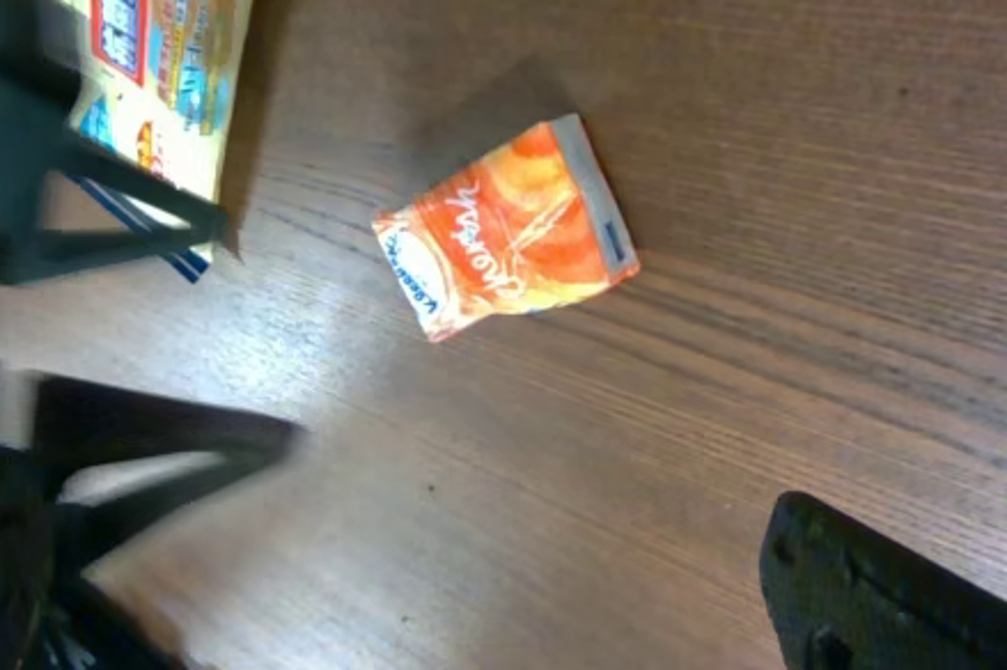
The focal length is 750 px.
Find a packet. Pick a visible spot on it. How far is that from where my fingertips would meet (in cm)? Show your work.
Where the fingertips would meet: pixel (402, 528), depth ≈ 9.5 cm
Packet: pixel (510, 244), depth ≈ 22.3 cm
Forward = object depth − fingertip depth = 22.3 − 9.5 = 12.8 cm
Right of the fingertips ≈ 3.2 cm
Down from the fingertips ≈ -3.8 cm
Total distance = √(forward² + right² + down²) = √(12.8² + 3.2² + (-3.8)²) = 13.7 cm
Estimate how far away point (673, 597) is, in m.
0.254
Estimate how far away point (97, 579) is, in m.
0.524
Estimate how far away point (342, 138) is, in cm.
29.7
